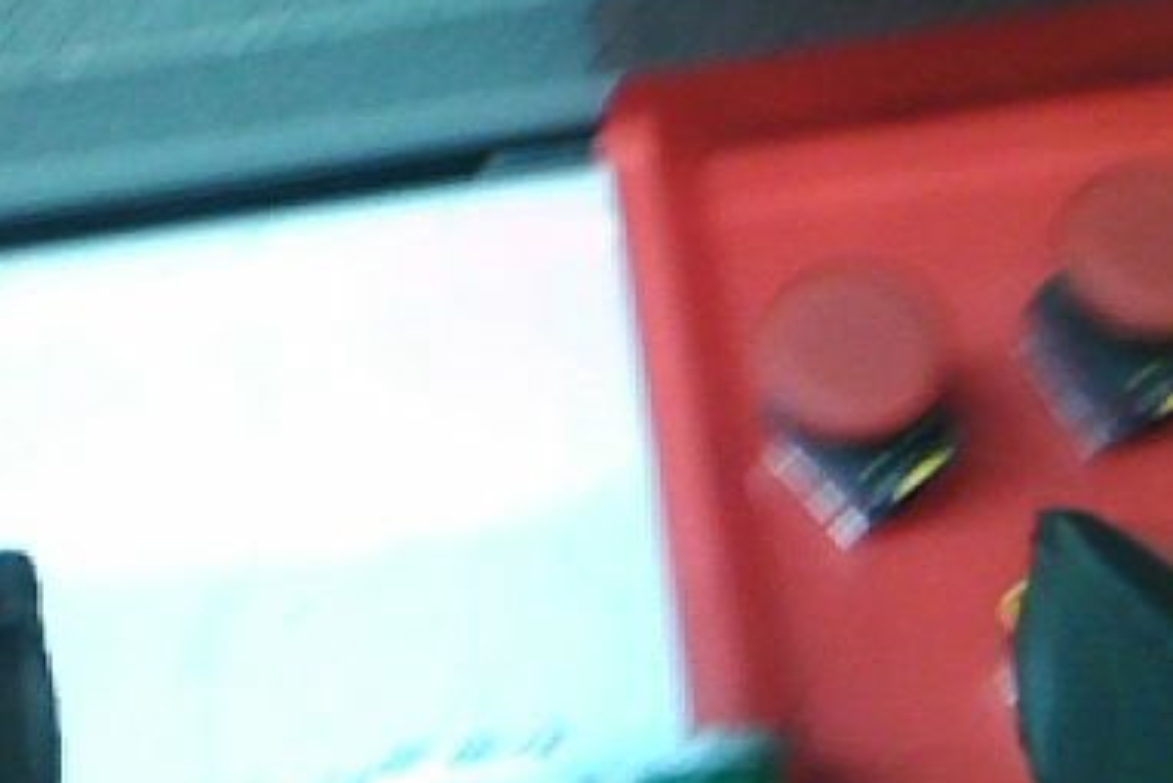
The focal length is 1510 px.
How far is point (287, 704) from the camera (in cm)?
36.7
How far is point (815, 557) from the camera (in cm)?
35.8
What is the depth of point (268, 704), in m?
0.368
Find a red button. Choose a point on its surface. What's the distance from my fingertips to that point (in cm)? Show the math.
Where the fingertips would meet: at (557, 650), depth ≈ 11.7 cm
Red button: at (852, 348), depth ≈ 30.1 cm
Forward = object depth - fingertip depth = 30.1 - 11.7 = 18.4 cm
Right of the fingertips ≈ 6.3 cm
Down from the fingertips ≈ -1.0 cm
Distance = √(forward² + right² + down²) = √(18.4² + 6.3² + (-1.0)²) = 19.5 cm
